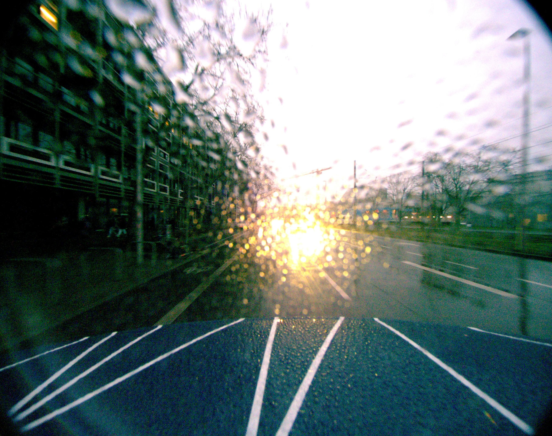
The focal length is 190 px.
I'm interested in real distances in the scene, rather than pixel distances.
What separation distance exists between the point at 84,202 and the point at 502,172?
77669mm

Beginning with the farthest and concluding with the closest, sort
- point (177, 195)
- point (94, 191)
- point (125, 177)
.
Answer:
point (177, 195) > point (125, 177) > point (94, 191)

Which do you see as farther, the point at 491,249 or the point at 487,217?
the point at 487,217

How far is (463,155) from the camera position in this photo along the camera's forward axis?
5524cm

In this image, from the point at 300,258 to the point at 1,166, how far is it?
14.7 m

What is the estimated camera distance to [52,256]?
27.8 feet

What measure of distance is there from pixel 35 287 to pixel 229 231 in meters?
21.5

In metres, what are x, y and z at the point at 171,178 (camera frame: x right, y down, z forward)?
(-15.10, -5.99, 27.86)

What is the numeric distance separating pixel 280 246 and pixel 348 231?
47.3 feet

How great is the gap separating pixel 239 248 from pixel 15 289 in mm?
8275

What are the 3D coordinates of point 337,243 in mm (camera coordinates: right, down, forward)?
(4076, 1553, 13198)

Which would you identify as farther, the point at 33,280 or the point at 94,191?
the point at 94,191

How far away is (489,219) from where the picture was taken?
3849cm

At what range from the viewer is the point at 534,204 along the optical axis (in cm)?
3159

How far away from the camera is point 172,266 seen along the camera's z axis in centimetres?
741

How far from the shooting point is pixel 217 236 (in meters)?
19.5

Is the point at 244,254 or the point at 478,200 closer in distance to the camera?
the point at 244,254

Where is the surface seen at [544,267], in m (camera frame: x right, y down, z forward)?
(8.62, 1.53, 6.24)

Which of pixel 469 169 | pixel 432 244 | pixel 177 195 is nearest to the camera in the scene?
pixel 432 244

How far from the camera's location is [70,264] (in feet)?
23.8

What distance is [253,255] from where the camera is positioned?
9.57 m

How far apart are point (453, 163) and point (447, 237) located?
1756 inches

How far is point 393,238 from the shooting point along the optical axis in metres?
14.8
